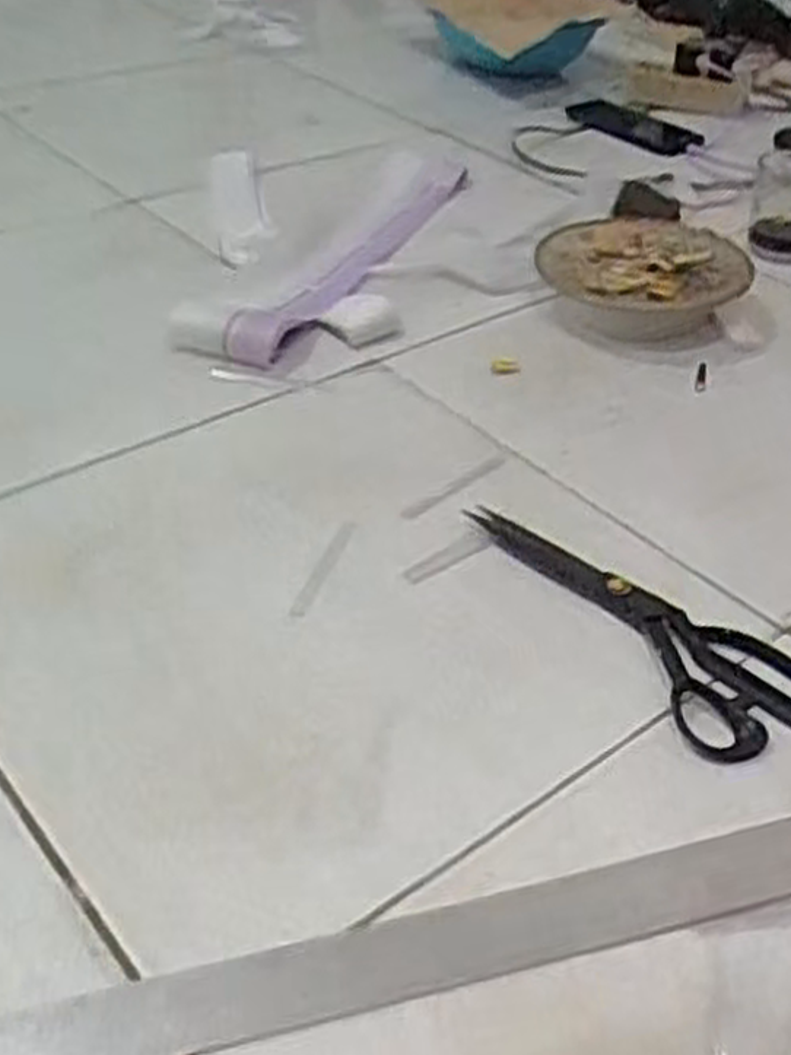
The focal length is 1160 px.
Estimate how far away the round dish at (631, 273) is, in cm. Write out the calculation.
Opposite edges: (535, 268), (755, 268)
True size ~ 19.2 cm
Size in pixels = 755 - 535 = 220 px
Distance from the camera = focal length * true size / size in pixels = 1160 * 19.2 / 220 = 101.2 cm
